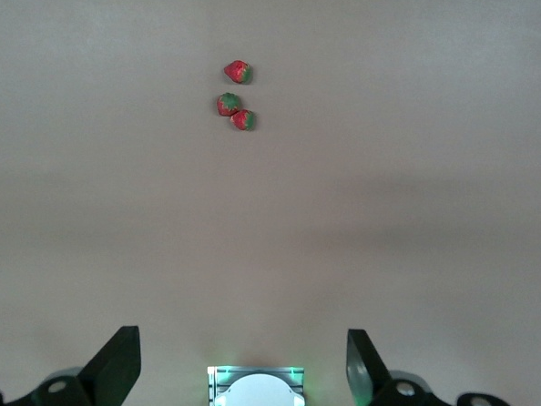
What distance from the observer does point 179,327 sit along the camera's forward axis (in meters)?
0.681

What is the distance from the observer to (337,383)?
0.736 m

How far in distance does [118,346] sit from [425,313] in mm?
682

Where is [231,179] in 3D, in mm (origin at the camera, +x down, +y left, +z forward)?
(-39, 65, 590)

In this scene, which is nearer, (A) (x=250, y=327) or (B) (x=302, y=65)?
(B) (x=302, y=65)

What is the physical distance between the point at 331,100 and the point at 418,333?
490 millimetres

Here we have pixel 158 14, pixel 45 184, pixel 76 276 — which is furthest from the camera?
pixel 76 276

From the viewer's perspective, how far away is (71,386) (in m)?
0.106

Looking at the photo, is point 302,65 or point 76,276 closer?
point 302,65

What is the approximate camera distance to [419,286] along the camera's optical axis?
665 millimetres

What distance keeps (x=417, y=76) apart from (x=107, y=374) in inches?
22.45

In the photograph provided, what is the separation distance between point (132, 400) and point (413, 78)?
0.825 meters

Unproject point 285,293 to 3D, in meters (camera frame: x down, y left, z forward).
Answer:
(0.171, -0.028, 0.662)

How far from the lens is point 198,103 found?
21.61 inches

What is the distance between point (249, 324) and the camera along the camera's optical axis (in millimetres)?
683

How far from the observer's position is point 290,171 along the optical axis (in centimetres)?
58.8

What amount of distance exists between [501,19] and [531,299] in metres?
0.515

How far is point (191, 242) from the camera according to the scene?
24.56 inches

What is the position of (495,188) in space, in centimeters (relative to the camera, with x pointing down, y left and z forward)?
(-2.4, -38.8, 60.5)

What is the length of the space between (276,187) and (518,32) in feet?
1.423

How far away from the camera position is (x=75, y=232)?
0.612m

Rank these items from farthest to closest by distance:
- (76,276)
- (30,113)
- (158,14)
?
(76,276) → (30,113) → (158,14)

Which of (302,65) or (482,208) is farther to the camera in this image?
(482,208)
